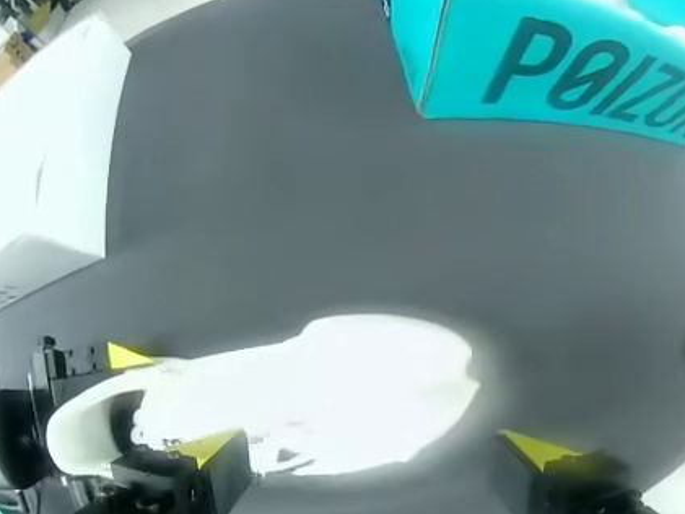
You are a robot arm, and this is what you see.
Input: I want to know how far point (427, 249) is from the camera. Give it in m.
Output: Looks like 0.257 meters.
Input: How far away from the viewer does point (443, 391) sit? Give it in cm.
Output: It's roughly 19.5 centimeters from the lens.
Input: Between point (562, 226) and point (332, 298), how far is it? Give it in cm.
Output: Roughly 20.5 centimeters.
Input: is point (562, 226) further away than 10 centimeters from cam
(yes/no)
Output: yes
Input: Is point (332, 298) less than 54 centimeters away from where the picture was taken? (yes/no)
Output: yes
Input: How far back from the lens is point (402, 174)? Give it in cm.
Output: Roughly 27.2 centimeters from the viewpoint.
